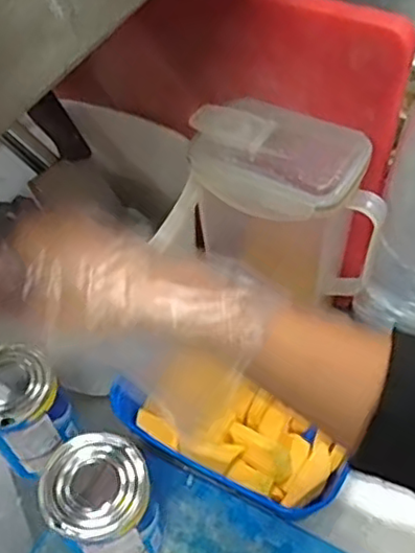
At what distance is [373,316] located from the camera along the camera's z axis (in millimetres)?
601

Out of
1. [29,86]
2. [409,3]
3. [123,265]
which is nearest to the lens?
[123,265]

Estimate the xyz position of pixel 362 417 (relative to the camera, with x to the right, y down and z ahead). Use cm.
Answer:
(8.0, 7.3, 34.5)

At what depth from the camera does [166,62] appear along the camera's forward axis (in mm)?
567

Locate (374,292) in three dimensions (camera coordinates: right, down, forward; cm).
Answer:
(14.5, 1.4, 58.0)

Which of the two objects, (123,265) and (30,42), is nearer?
(123,265)

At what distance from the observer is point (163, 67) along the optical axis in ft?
1.881

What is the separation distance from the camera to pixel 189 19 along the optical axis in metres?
0.525

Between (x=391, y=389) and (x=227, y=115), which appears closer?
(x=391, y=389)

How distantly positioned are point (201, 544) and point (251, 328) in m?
0.284

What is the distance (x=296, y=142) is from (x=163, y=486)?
298mm

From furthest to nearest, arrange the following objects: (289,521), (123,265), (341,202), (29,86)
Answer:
(29,86)
(289,521)
(341,202)
(123,265)

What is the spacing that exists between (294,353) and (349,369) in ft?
0.098

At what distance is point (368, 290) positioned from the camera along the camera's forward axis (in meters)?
0.582

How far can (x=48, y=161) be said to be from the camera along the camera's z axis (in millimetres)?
609

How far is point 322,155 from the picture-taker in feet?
1.608

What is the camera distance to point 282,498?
0.532 m

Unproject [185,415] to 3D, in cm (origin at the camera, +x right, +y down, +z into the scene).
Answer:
(-1.9, 11.7, 55.5)

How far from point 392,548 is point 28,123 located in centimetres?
47.8

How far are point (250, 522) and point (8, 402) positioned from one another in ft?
0.696

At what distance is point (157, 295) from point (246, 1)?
28.0cm

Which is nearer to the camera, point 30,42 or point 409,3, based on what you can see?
point 30,42

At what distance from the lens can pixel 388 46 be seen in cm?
45.5
